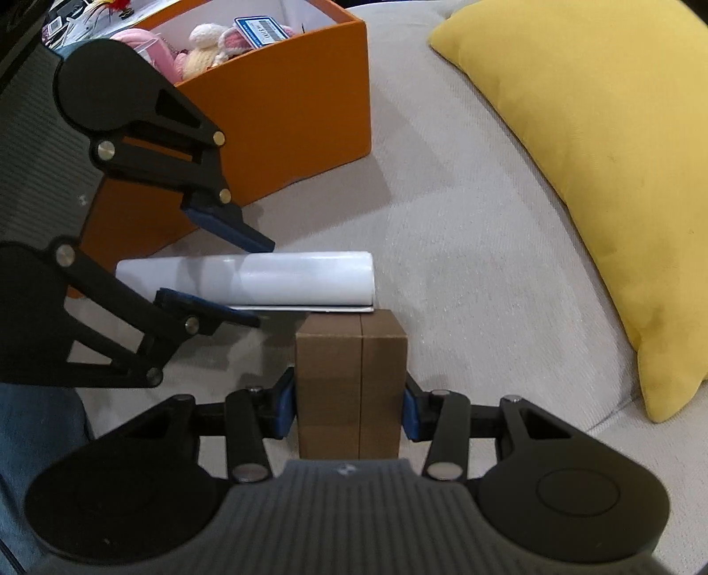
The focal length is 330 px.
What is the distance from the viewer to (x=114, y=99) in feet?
0.23

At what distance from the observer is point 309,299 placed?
0.15 meters

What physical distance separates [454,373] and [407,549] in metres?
0.14

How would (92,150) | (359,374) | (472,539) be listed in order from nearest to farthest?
1. (472,539)
2. (92,150)
3. (359,374)

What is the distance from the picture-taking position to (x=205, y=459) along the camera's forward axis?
6.26 inches

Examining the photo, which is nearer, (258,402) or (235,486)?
(235,486)

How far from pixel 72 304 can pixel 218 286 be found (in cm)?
17.5

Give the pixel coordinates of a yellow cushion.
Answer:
(598, 177)

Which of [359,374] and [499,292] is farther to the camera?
[499,292]

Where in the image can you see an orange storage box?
(292, 115)

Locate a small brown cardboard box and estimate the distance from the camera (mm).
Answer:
(352, 389), 113 mm

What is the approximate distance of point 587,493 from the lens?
0.04 metres

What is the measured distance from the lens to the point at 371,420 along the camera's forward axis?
115 mm

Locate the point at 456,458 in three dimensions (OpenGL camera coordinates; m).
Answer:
(0.024, -0.033, -0.064)

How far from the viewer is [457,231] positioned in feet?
0.62

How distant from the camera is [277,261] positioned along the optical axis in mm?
153

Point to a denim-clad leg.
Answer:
(31,434)

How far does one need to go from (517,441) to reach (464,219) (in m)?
0.15

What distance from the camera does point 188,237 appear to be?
0.688 feet

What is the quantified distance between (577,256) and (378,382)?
0.17 m

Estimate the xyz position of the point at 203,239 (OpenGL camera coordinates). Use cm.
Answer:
(-9.7, 4.3, -20.9)
